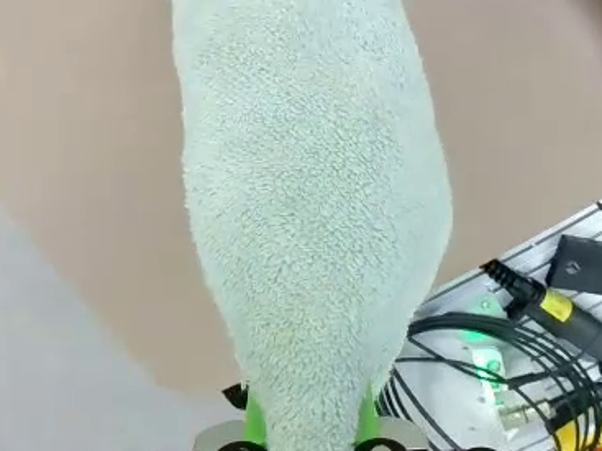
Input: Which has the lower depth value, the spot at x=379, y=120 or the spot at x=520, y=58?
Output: spot at x=379, y=120
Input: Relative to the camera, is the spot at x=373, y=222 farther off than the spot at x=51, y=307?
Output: no
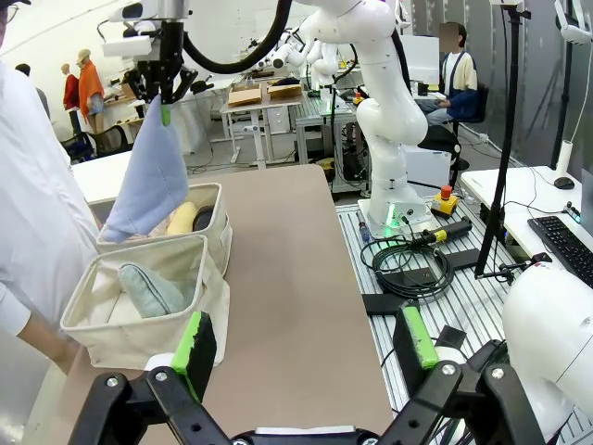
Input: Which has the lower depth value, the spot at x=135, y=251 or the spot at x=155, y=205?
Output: spot at x=155, y=205
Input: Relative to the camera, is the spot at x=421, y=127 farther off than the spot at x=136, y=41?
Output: yes
